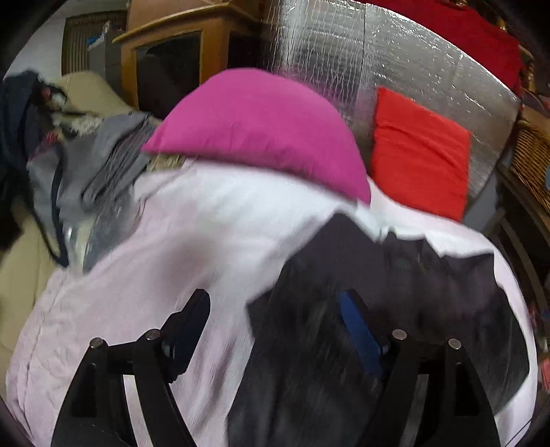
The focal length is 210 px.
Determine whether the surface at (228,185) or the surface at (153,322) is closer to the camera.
Going with the surface at (153,322).

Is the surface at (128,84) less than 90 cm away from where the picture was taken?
yep

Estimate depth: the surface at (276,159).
Around 30.3 cm.

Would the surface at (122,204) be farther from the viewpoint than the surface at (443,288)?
yep

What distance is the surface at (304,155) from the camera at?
28.8 cm.

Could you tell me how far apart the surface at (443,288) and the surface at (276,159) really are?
About 33.5 cm.

